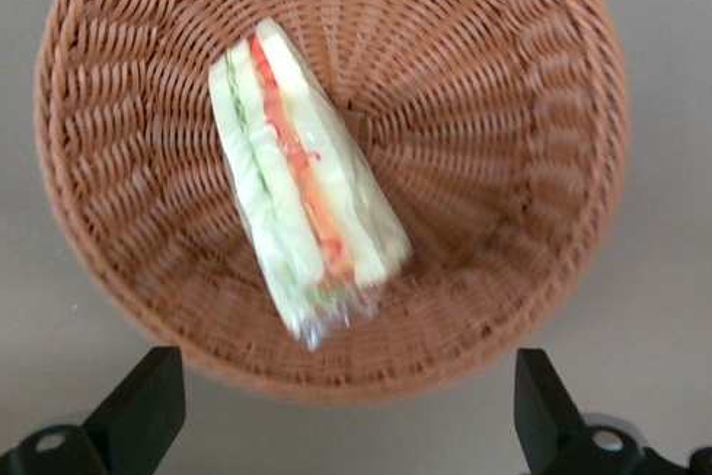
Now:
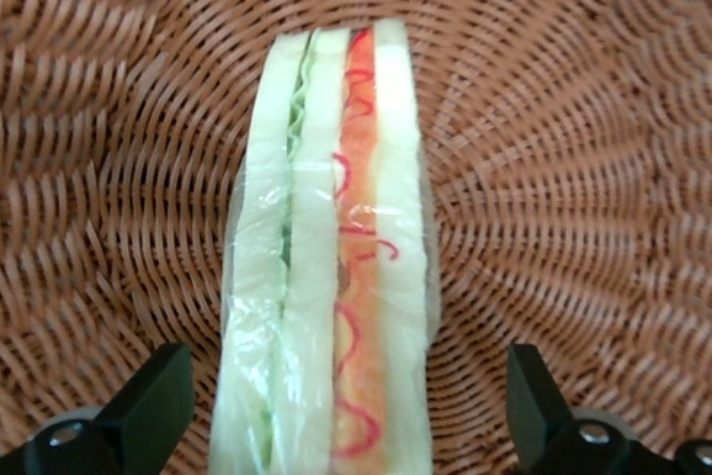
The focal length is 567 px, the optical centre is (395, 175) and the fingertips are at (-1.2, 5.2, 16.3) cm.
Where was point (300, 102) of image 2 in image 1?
[237, 101]
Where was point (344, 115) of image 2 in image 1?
[263, 95]
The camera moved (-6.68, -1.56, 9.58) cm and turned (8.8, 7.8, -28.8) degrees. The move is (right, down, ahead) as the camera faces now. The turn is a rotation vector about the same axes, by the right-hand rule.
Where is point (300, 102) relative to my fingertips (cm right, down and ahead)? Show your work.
Match in image 1: (237, 101)
Lens distortion: small
With the camera's turn undone = (237, 101) rotated by (-8.8, -7.8, 28.8) degrees = (193, 96)
Shift in x = 193 - 300 = -107 px
Pixels from centre = 193 - 395 = -202 px
Depth = (focal length × move right - pixels from centre × move ahead) / shift = (567 × (-6.68) - (-202) × 9.58) / (-107) = (-3787.56 - (-1935.16)) / (-107) = -1852.4 / (-107) = 17.3 cm
Right of the camera = (x - centre x) × depth / focal length = (300 - 395) × 17.3 / 567 = -2.9 cm
Down from the camera = (y - centre y) × depth / focal length = (102 - 175) × 17.3 / 567 = -2.2 cm
From the fingertips = (right, down, depth) - fingertips = (-2.9, -2.2, 17.3) - (-1.2, 5.2, 16.3) = (-1.7, -7.4, 1.0) cm
Would closing now pinch that exact spot? no
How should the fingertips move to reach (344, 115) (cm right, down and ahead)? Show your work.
Match in image 1: (263, 95)
Lens distortion: small
With the camera's turn undone = (263, 95) rotated by (-8.8, -7.8, 28.8) degrees = (220, 104)
Shift in x = 220 - 344 = -124 px
Pixels from centre = 220 - 395 = -175 px
Depth = (focal length × move right - pixels from centre × move ahead) / shift = (567 × (-6.68) - (-175) × 9.58) / (-124) = (-3787.56 - (-1676.5)) / (-124) = -2111.06 / (-124) = 17.0 cm
Right of the camera = (x - centre x) × depth / focal length = (344 - 395) × 17.0 / 567 = -1.5 cm
Down from the camera = (y - centre y) × depth / focal length = (115 - 175) × 17.0 / 567 = -1.8 cm
From the fingertips = (right, down, depth) - fingertips = (-1.5, -1.8, 17.0) - (-1.2, 5.2, 16.3) = (-0.3, -7.0, 0.7) cm
Would closing now pinch that exact spot? no
